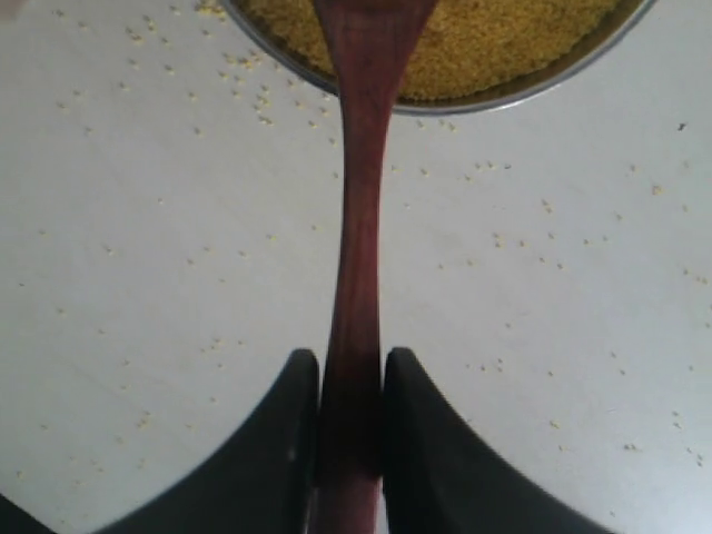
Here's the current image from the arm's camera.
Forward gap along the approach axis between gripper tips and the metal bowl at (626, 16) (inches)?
2.3 in

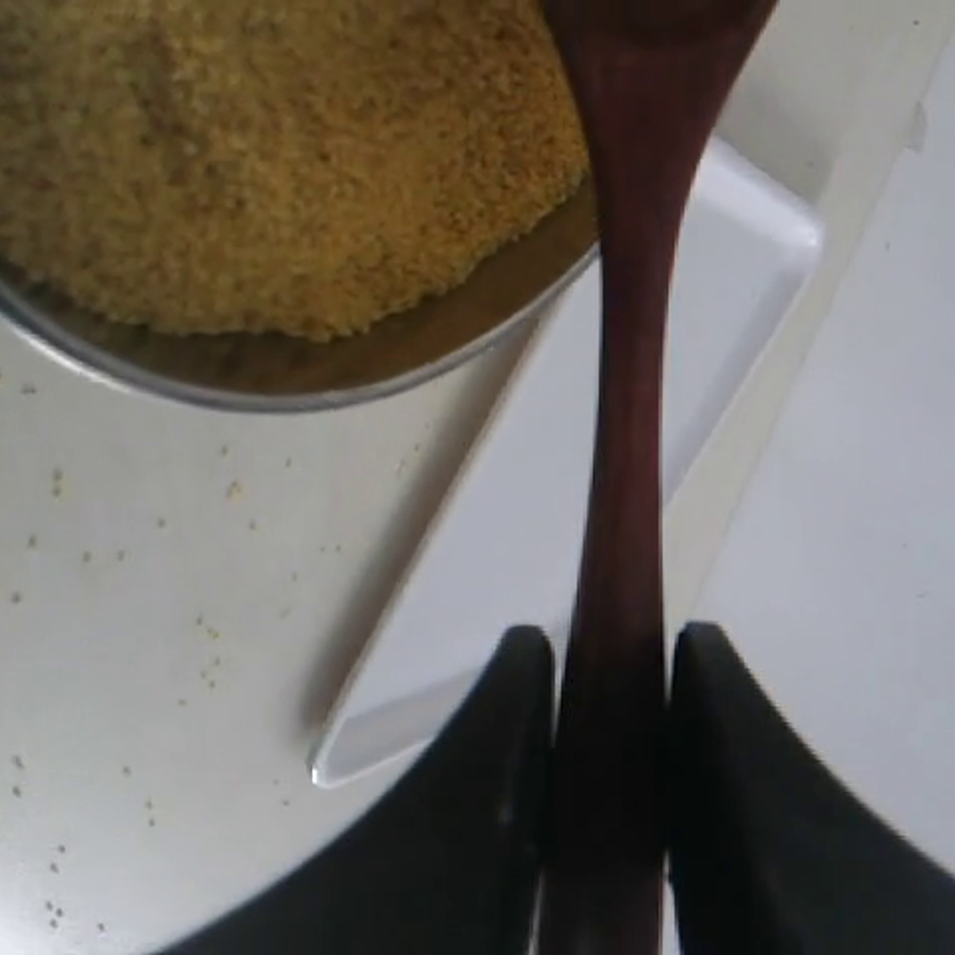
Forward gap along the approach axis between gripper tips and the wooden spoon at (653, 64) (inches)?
0.4 in

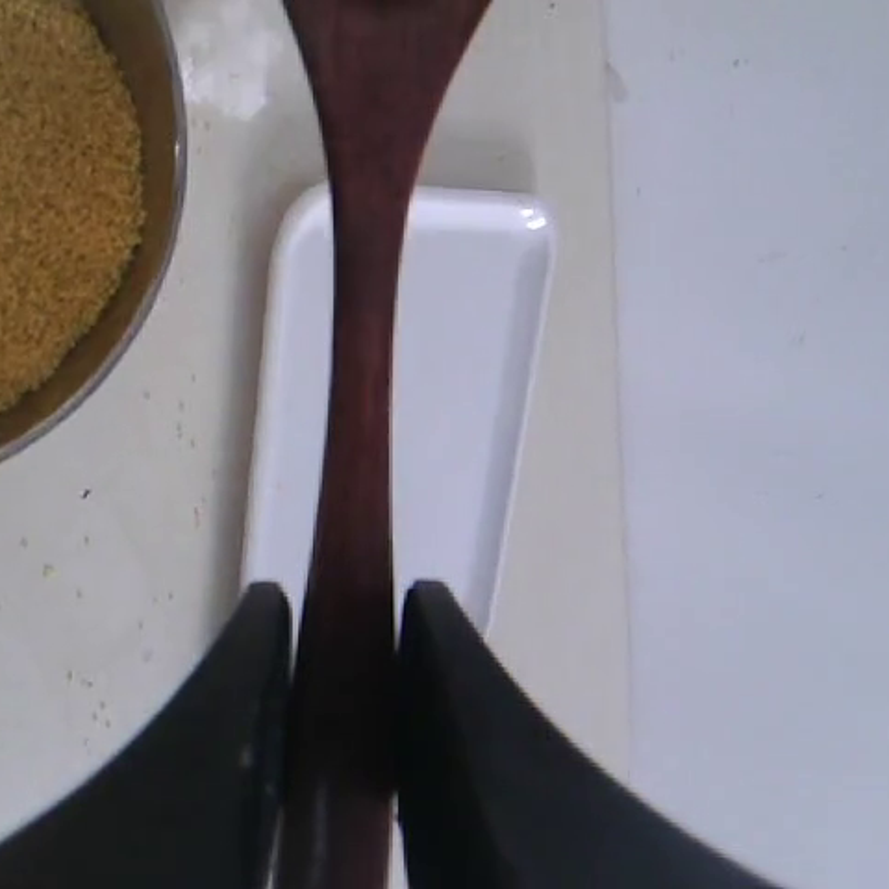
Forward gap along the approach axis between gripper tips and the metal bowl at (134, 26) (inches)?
4.6 in

